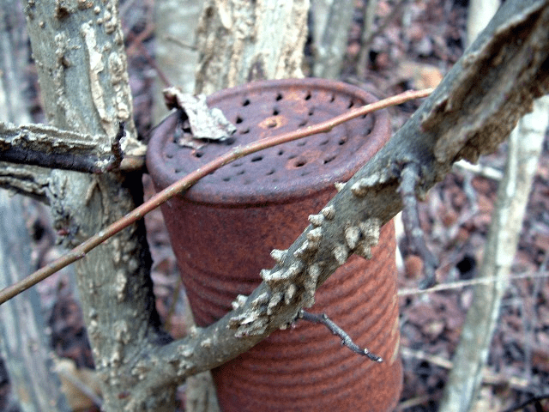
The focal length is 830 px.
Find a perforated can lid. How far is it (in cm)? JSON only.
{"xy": [282, 159], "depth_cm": 25.0}
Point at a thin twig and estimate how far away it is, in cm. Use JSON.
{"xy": [339, 334], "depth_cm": 23.4}
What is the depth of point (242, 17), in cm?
32.6
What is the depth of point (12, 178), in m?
0.270
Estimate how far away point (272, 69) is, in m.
0.332
